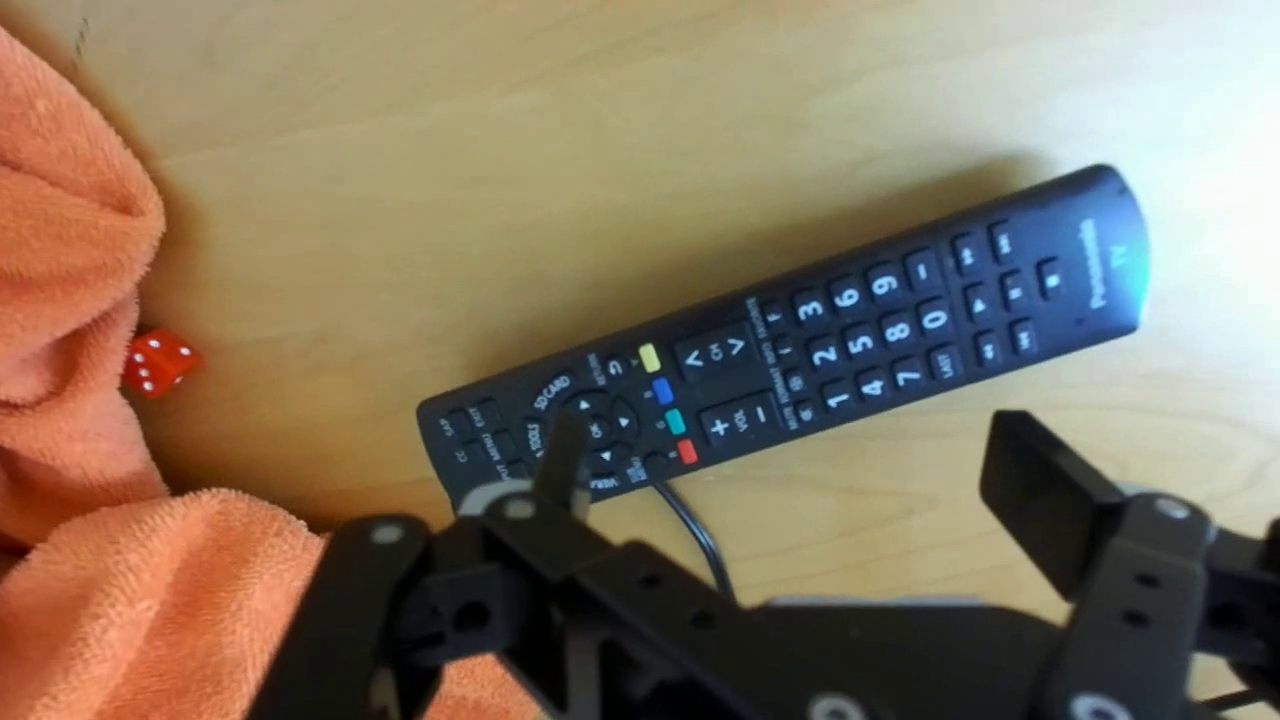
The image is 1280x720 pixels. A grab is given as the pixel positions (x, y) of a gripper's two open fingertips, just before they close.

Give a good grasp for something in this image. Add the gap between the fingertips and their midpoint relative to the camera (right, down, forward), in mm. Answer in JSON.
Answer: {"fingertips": [[722, 233], [788, 446]], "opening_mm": 75, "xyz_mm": [36, -5, 232]}

